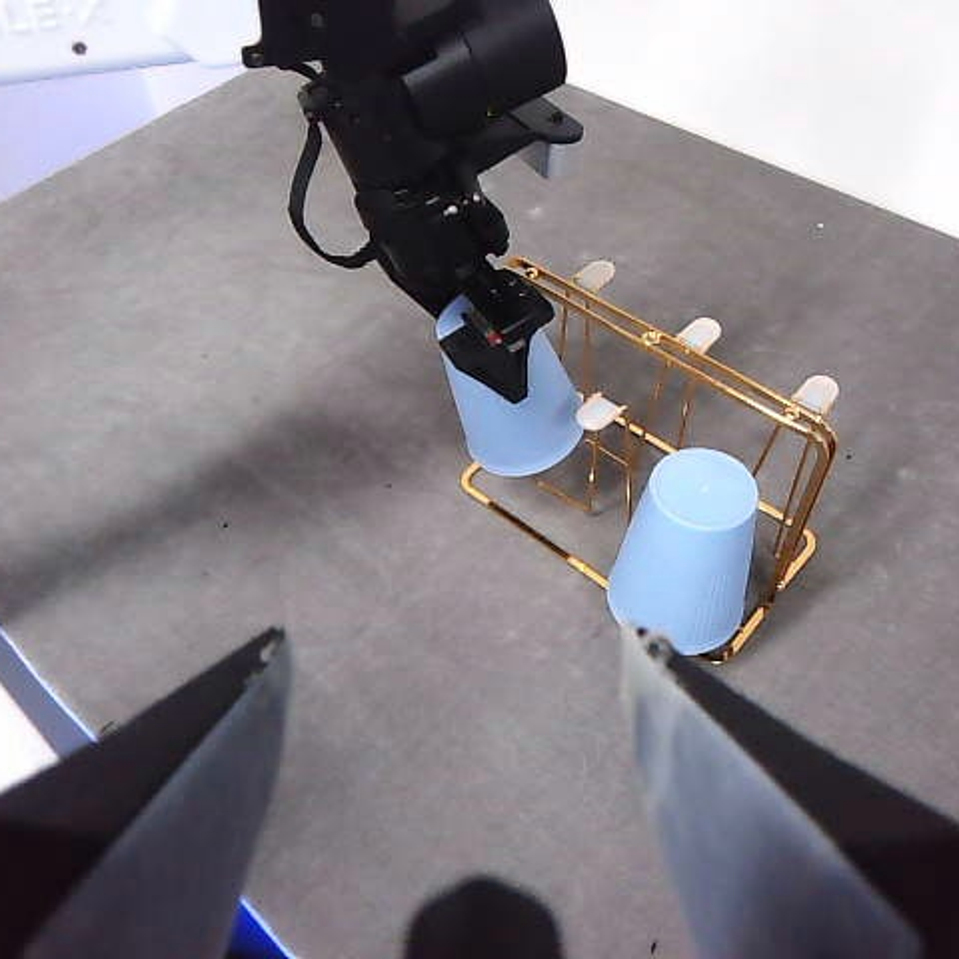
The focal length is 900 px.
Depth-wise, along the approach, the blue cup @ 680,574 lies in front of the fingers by 316 millimetres.
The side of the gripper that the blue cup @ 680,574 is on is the right.
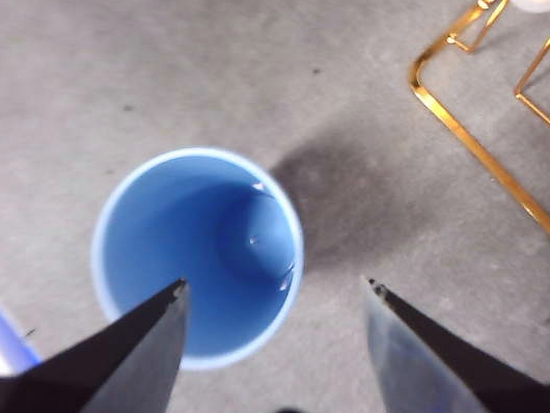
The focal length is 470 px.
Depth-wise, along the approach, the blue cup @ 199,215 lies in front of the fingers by 123 millimetres.
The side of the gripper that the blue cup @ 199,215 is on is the left.
